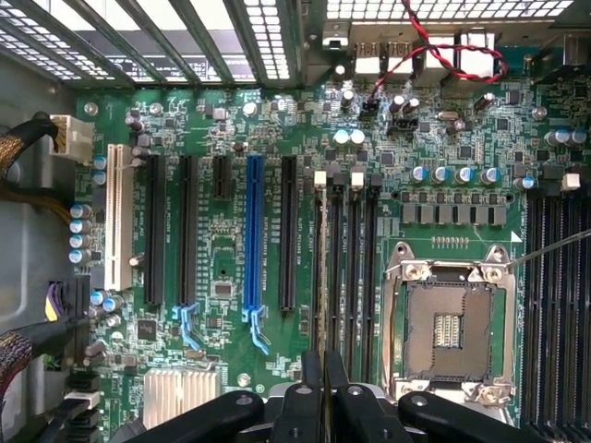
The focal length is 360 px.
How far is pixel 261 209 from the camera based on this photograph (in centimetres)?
21.9

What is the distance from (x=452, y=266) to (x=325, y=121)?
0.115 metres

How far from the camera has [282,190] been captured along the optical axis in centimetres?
21.3

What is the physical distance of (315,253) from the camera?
219mm

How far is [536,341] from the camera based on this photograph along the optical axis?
0.682ft

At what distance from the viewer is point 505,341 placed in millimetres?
213

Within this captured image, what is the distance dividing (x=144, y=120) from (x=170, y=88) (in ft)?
0.084

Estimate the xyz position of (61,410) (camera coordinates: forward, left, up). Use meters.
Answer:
(0.211, 0.137, -0.108)

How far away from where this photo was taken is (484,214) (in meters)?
0.208

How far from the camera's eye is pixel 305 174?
8.66 inches

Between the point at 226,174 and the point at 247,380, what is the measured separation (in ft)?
0.413

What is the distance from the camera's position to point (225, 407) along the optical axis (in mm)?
95

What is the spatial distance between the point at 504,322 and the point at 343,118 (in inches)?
6.07

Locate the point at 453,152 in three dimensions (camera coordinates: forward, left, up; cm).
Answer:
(21.5, -9.5, 4.3)

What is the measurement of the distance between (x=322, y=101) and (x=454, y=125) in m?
0.077

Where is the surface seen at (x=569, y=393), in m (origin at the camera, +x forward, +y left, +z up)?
(0.209, -0.160, -0.098)

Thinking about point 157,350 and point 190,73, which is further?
point 157,350

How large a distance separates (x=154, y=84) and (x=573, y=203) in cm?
25.7

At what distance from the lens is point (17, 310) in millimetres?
196
